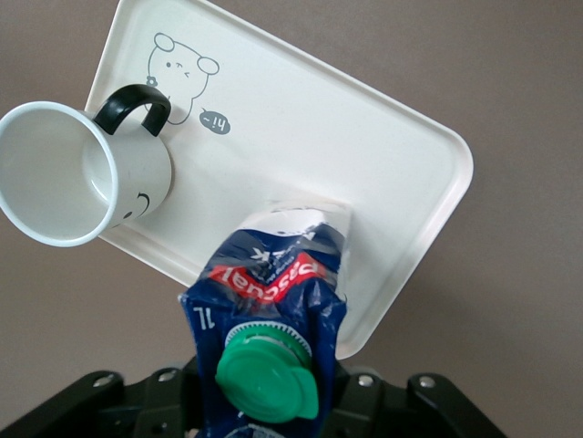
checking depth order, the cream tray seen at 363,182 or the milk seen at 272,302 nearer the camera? milk
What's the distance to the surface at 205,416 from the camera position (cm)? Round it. 12
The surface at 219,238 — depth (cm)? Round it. 32
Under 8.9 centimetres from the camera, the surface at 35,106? no
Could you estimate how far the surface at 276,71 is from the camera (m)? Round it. 0.28
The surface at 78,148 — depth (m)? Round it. 0.30
